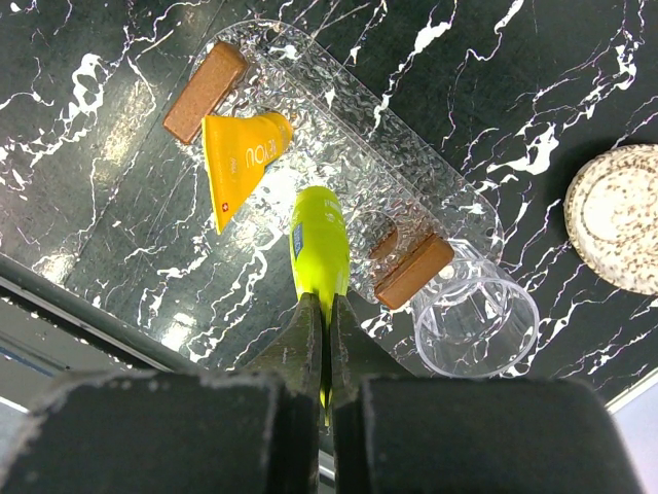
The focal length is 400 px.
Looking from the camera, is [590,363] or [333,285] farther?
[590,363]

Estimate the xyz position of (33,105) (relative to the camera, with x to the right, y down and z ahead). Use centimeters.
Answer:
(-22.9, -11.1, 30.5)

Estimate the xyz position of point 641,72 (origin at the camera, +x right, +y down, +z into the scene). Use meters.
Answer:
(0.225, -0.130, 0.291)

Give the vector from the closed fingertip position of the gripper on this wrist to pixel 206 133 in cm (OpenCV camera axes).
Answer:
(-4.6, -6.4, 0.3)

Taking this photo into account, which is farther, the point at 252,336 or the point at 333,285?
the point at 252,336

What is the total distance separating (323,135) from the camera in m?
0.24

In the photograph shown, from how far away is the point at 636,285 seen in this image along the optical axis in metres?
0.35

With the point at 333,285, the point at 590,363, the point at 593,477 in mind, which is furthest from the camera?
the point at 590,363

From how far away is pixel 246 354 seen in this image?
1.313 ft

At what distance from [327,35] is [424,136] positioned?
0.10m

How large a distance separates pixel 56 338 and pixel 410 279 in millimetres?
354

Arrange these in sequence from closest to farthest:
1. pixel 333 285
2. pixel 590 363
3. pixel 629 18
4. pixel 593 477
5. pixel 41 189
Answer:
1. pixel 593 477
2. pixel 333 285
3. pixel 629 18
4. pixel 41 189
5. pixel 590 363

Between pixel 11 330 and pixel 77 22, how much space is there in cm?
29.5

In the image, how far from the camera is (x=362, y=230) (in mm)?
269

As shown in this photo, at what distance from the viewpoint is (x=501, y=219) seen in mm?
339

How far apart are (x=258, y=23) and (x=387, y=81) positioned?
0.10 m

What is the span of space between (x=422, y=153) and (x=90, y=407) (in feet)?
1.01

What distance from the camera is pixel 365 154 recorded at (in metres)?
0.25

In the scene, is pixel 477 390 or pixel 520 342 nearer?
pixel 477 390

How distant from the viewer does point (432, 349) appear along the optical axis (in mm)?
296

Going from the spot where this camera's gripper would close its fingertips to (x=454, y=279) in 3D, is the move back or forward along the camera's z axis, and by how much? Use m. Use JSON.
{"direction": "forward", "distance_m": 0.118}

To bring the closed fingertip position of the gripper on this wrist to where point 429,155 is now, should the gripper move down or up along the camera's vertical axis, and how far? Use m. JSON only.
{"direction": "up", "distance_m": 0.094}

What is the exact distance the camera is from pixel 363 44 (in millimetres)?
286

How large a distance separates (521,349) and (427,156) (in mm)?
158

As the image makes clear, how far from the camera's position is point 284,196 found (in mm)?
259

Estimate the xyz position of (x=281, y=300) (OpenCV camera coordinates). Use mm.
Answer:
(-48, 45, 374)

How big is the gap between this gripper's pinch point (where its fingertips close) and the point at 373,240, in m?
0.13
